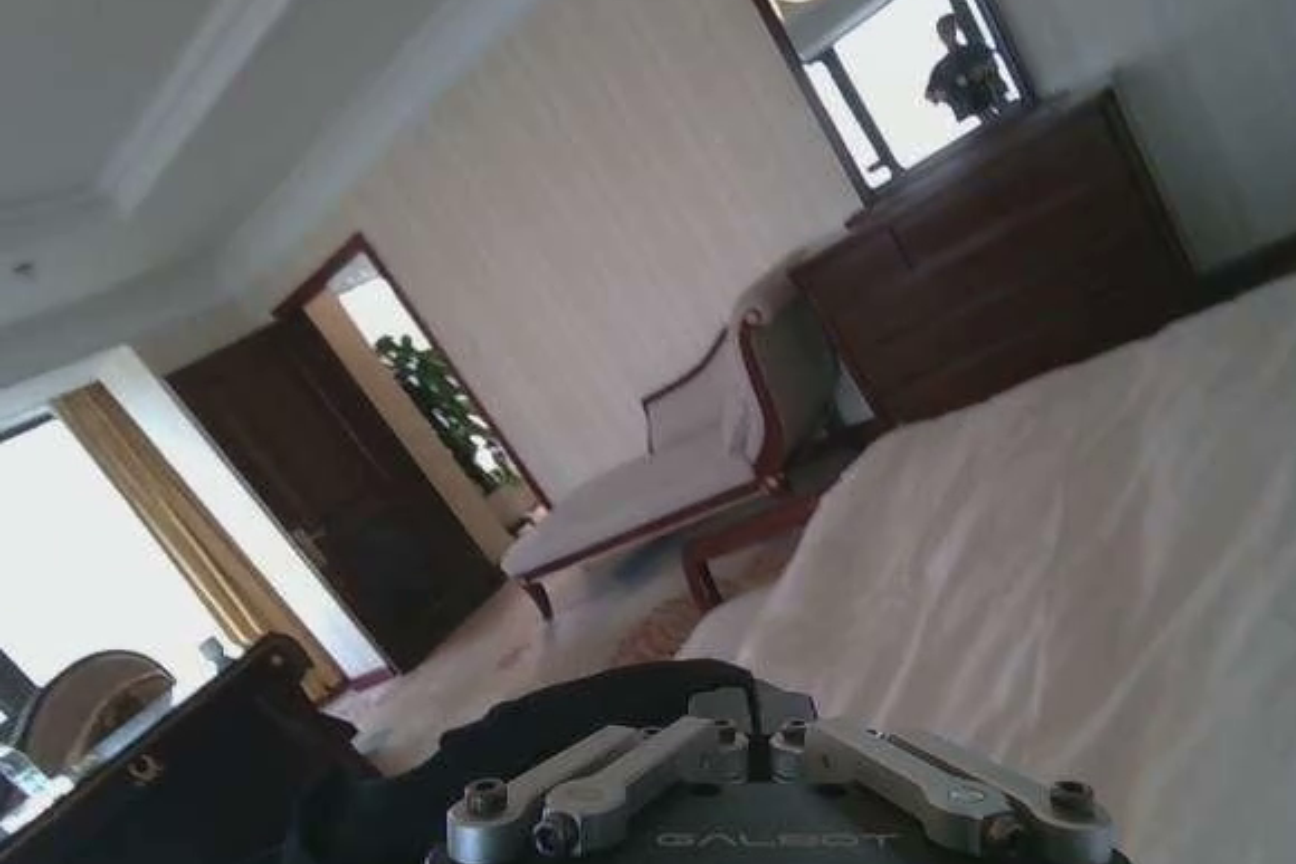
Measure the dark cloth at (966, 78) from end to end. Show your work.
Actual size: about 24.0 cm
Edge pixels: (945, 57), (994, 106)
Apparent size = sqrt((994 - 945)^2 + (106 - 57)^2) = 69 px
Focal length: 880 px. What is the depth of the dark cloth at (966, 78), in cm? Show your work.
Distance from the camera = focal length * actual size / apparent size = 880 * 24.0 / 69 = 306.1 cm
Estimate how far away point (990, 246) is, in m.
2.84
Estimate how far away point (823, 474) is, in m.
3.66
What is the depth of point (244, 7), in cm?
286.3
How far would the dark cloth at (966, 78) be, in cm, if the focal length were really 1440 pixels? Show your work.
Distance from the camera = focal length * actual size / apparent size = 1440 * 24.0 / 69 = 500.9 cm
